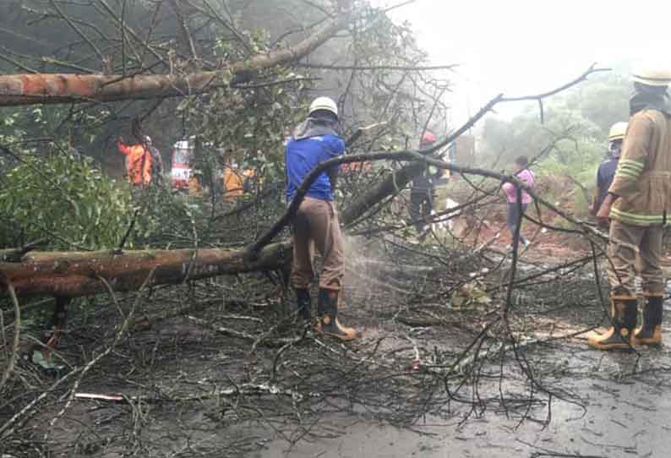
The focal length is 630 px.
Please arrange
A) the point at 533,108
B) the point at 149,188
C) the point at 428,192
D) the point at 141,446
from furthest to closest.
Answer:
the point at 533,108
the point at 149,188
the point at 428,192
the point at 141,446

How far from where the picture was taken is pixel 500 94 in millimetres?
3178

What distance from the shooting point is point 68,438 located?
2.56 m

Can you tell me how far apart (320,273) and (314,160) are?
2.55 ft

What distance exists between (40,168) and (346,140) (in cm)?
236

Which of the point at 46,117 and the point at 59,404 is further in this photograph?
the point at 46,117

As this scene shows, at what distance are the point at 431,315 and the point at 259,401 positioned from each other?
199 centimetres

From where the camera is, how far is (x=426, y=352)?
3.75 m

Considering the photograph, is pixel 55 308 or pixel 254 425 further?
pixel 55 308

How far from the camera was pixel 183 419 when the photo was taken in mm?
2756

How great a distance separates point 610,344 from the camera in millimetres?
4055

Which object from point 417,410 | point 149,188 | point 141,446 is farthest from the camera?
point 149,188

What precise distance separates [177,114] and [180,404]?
304 centimetres

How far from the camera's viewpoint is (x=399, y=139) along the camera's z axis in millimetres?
5676

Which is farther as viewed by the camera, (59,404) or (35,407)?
(59,404)

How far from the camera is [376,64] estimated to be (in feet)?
19.1

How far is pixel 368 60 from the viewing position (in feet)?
19.0

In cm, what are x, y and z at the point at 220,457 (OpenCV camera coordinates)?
(-44, 87, 239)

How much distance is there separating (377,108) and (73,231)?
3.06m

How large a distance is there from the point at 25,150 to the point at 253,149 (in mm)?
1688

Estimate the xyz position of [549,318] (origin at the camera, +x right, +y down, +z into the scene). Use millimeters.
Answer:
(1670, 695, 4910)

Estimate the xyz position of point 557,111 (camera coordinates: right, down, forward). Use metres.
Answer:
(5.75, -3.06, 16.33)

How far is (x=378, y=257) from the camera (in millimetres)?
5742
